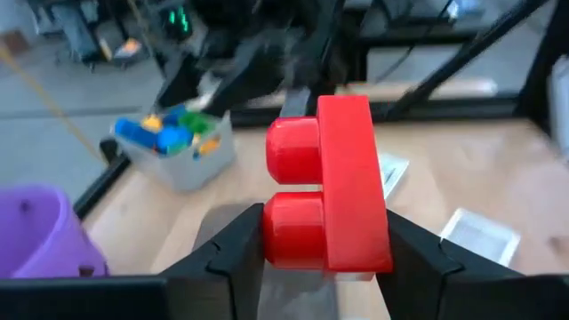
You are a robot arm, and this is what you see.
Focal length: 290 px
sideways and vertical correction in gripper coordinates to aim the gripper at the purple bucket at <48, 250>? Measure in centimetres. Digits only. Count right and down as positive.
(-20.6, 9.2)
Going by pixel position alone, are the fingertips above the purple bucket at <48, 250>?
yes
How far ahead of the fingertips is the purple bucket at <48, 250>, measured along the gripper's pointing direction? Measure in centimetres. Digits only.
9.8
